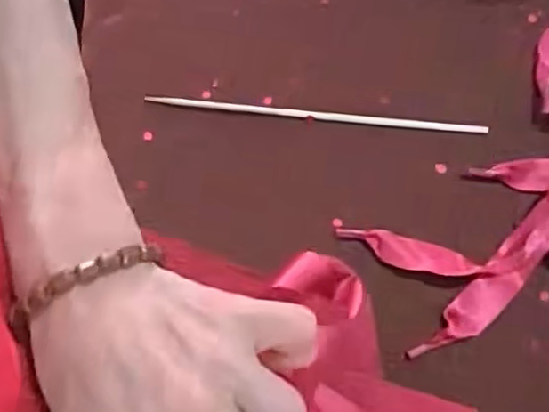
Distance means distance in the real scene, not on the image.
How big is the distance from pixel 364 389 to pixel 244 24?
0.222 m

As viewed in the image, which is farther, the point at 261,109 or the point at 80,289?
the point at 261,109

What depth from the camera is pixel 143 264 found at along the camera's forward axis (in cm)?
26.9

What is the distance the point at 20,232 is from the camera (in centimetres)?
25.4

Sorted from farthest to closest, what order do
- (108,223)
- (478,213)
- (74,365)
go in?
1. (478,213)
2. (108,223)
3. (74,365)

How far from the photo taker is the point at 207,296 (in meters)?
0.261

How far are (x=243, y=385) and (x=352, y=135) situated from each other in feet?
0.590

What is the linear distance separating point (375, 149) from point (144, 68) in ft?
0.473

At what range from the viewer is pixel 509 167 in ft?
1.213

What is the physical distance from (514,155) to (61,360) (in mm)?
261

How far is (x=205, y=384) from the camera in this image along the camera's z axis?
0.792 ft

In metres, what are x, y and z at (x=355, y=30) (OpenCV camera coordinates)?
(0.050, -0.109, 0.405)

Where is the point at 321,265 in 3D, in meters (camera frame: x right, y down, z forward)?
(0.021, 0.027, 0.308)

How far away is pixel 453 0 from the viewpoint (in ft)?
1.355

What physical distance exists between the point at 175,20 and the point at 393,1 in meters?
0.138

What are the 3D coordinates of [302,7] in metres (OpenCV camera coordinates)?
(0.017, -0.125, 0.409)

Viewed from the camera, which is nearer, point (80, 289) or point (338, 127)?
point (80, 289)

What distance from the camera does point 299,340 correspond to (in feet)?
0.857

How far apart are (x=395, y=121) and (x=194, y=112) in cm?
11.6

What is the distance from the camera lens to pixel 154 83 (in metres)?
0.387

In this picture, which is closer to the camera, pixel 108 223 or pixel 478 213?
pixel 108 223

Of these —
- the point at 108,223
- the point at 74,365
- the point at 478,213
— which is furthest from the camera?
the point at 478,213

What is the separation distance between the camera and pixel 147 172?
0.376 metres
